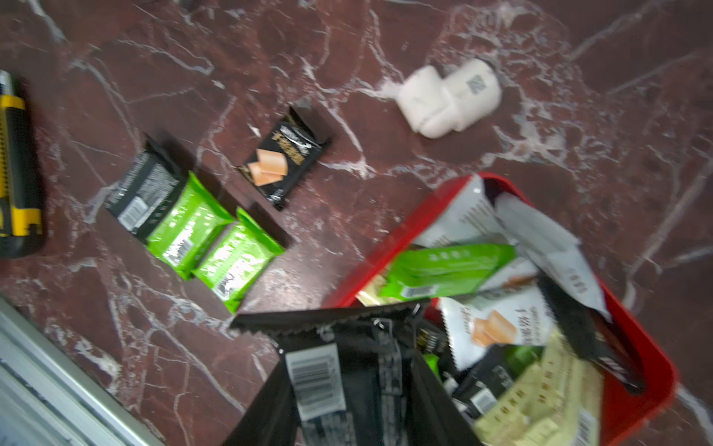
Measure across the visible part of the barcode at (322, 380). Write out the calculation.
True span: about 1.5 cm
Opposite edges: (292, 387), (341, 377)
Span in the image = sqrt((341 - 292)^2 + (387 - 377)^2) = 50 px
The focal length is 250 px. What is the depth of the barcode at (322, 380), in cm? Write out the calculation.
Depth = focal length * true span / span in the image = 250 * 1.5 / 50 = 7.5 cm
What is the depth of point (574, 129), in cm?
20.2
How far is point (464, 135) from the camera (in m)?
0.210
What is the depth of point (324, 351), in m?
0.074
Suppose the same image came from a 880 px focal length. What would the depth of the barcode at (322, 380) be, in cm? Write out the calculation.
Depth = focal length * true span / span in the image = 880 * 1.5 / 50 = 26.4 cm
